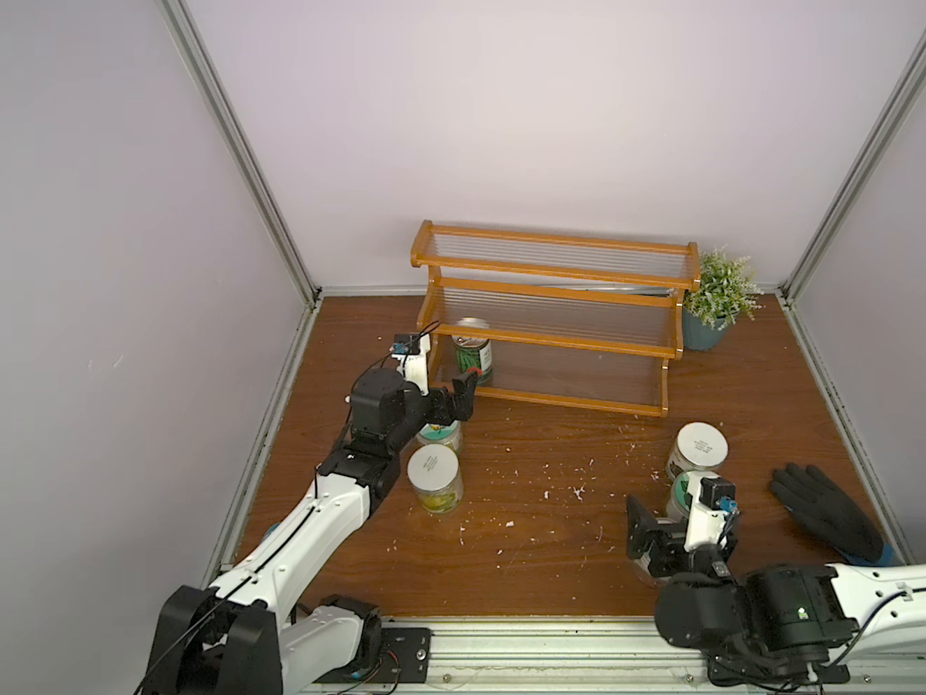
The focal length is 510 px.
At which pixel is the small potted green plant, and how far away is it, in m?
(727, 294), 0.981 m
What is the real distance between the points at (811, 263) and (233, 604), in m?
1.235
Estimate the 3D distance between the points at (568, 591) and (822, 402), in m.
0.674
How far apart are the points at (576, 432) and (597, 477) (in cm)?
9.7
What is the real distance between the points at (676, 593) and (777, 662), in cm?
10.6
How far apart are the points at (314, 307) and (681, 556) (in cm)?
100.3
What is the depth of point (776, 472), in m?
0.918
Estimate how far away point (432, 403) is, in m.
0.745
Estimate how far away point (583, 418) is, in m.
1.012
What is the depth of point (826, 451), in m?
0.974
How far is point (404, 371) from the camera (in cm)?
72.0
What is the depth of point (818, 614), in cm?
47.9
